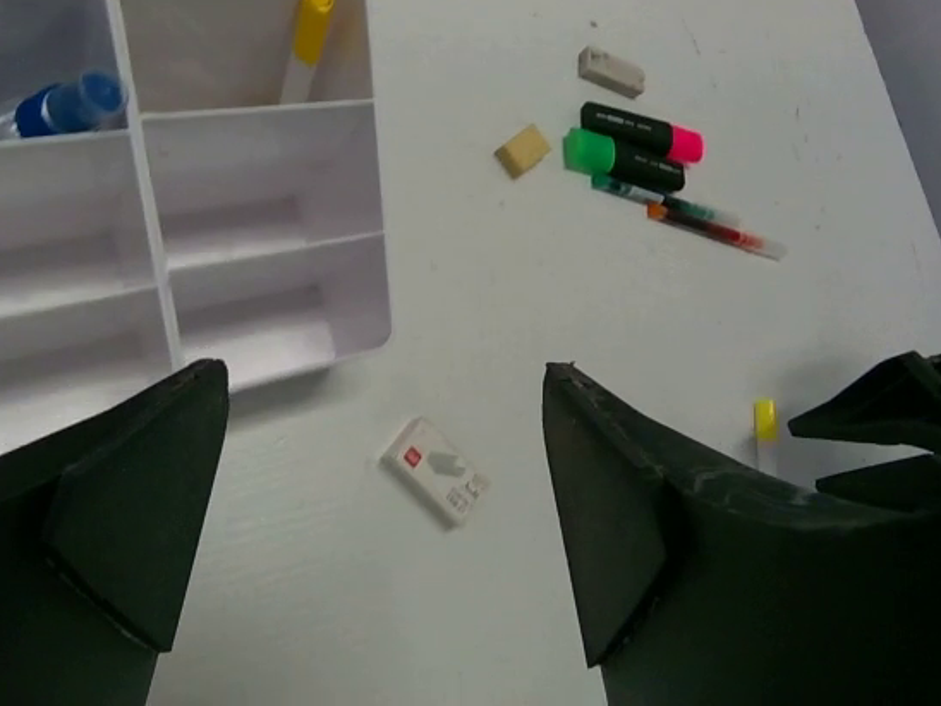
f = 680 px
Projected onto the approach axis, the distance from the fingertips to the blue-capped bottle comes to 10.5cm.
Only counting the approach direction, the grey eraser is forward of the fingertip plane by 36.3cm.
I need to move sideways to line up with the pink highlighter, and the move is 20.6cm to the right.
